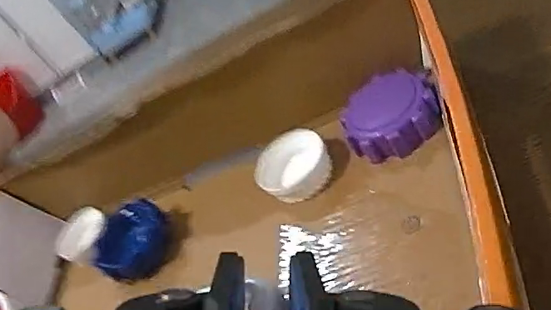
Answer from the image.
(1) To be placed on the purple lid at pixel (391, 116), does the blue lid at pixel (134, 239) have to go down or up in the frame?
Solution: up
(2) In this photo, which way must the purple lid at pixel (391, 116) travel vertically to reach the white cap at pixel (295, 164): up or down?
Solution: down
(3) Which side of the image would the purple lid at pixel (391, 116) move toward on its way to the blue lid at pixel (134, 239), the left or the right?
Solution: left
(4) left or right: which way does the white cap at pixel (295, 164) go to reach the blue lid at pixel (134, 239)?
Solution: left
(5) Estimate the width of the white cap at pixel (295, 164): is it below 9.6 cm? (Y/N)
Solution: Y
